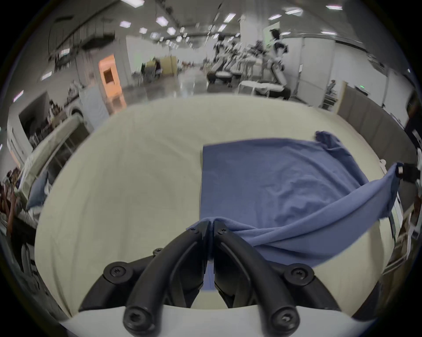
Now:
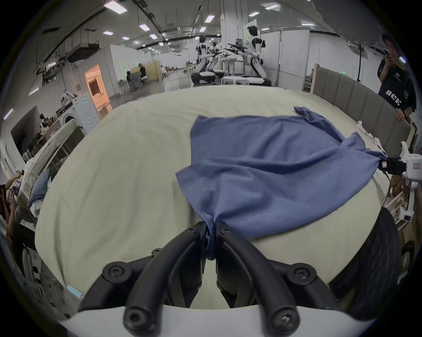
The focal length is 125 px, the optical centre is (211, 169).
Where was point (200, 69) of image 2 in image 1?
[217, 67]
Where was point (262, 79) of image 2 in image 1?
[281, 87]
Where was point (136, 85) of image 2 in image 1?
[150, 79]
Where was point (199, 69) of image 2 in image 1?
[216, 68]
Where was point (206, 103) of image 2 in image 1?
[217, 132]
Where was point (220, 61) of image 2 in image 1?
[238, 62]
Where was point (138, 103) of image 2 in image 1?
[139, 111]
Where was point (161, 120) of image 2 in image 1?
[153, 158]
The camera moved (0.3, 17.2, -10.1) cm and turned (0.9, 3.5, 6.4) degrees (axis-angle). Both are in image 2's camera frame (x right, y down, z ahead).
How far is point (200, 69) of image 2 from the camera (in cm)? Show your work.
Match in image 1: (217, 67)
Lens distortion: too large to triangulate
Estimated depth ≈ 291.7 cm
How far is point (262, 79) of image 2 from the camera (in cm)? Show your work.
Match in image 1: (281, 87)
Lens distortion: too large to triangulate
Estimated depth ≈ 200.3 cm
